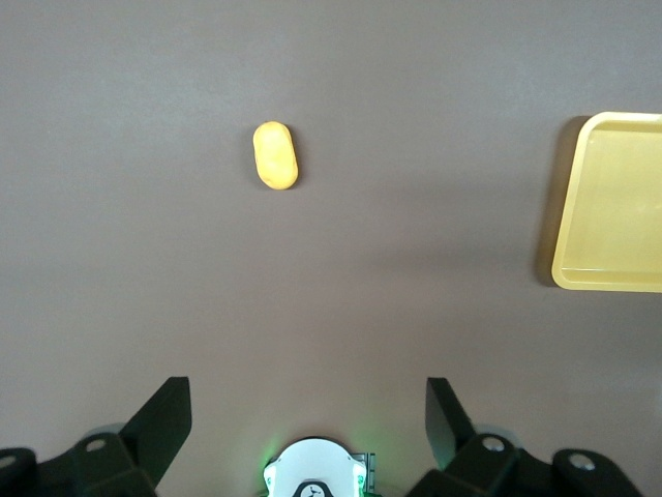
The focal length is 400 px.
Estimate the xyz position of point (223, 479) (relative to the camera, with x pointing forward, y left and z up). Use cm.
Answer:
(72.3, 20.0, -41.2)

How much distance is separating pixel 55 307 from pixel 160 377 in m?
0.20

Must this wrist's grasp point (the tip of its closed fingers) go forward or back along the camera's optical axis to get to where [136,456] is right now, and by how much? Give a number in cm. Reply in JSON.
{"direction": "back", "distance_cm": 5.3}

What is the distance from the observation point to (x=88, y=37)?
53.3 centimetres

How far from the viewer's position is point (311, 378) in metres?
0.67

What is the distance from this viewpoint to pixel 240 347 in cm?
65.5

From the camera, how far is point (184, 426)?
14.8 centimetres

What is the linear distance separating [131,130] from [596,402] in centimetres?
86.1

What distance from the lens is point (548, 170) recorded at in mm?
586

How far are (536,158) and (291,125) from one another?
0.36 m

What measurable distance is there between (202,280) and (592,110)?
626 mm

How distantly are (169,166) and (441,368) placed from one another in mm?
532

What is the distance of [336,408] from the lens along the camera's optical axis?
0.69 metres

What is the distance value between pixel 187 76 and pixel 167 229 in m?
0.22

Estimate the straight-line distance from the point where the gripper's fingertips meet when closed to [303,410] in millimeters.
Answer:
564

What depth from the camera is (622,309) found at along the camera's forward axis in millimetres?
641

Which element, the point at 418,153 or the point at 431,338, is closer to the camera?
the point at 418,153

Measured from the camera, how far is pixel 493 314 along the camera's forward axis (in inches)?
25.33

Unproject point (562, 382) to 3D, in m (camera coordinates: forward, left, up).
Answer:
(0.673, -0.386, -0.219)

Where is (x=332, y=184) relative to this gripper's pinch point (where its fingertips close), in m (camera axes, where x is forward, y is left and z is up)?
(0.425, -0.008, 0.162)

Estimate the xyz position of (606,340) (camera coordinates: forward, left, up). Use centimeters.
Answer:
(65.4, -44.9, -14.4)

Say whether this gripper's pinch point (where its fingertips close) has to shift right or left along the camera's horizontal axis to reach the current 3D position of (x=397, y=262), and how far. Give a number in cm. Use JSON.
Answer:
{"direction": "right", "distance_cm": 10.8}

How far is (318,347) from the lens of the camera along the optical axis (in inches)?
25.81

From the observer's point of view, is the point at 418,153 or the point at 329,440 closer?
the point at 418,153

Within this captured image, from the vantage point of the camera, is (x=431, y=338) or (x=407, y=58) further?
(x=431, y=338)
